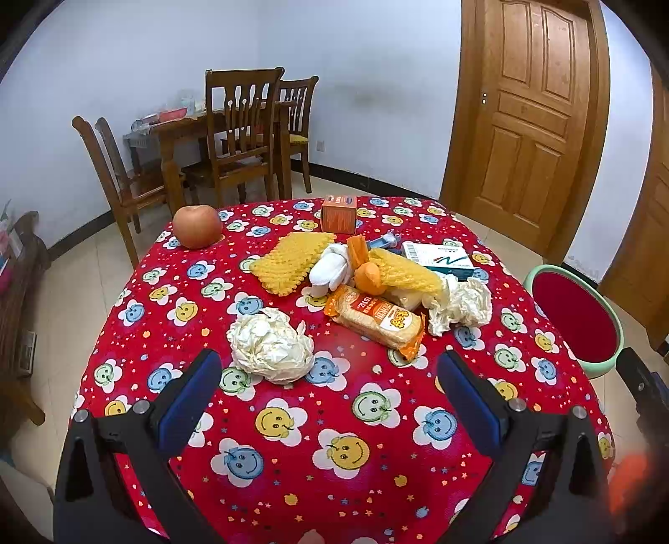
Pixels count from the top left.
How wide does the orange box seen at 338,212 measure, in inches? 2.0 inches
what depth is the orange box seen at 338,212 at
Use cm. 35.3 centimeters
